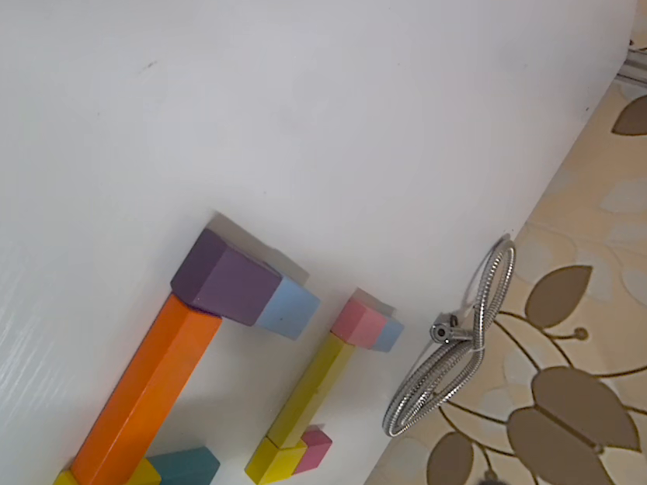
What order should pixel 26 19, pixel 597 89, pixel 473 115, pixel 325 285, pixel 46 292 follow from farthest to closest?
pixel 597 89
pixel 473 115
pixel 325 285
pixel 46 292
pixel 26 19

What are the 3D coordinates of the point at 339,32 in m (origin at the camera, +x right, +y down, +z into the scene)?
(0.005, -0.088, 0.233)

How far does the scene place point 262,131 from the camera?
22.1cm

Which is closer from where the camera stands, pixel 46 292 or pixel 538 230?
pixel 46 292

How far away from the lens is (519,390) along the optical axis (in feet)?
2.761

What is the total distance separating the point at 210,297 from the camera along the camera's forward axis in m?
0.223

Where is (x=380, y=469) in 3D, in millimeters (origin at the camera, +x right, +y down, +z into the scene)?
(78, 334, 882)

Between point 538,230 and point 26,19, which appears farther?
point 538,230

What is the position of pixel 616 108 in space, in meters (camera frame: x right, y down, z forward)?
(0.420, -0.192, 0.874)

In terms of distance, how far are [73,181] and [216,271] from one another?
0.078 meters

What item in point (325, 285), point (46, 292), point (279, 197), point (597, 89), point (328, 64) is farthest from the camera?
point (597, 89)

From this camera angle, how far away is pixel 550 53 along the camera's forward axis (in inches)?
19.86

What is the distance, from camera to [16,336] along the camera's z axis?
0.163m

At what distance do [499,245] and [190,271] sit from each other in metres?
0.573

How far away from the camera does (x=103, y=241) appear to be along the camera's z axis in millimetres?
176

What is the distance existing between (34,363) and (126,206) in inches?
2.52

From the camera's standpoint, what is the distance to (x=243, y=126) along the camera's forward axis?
210 millimetres

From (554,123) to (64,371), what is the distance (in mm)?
605

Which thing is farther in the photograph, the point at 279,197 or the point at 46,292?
the point at 279,197

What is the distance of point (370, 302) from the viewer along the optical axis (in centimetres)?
44.1

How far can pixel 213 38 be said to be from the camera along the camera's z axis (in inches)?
6.85

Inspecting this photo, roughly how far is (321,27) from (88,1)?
0.113m

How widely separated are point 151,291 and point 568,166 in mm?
807
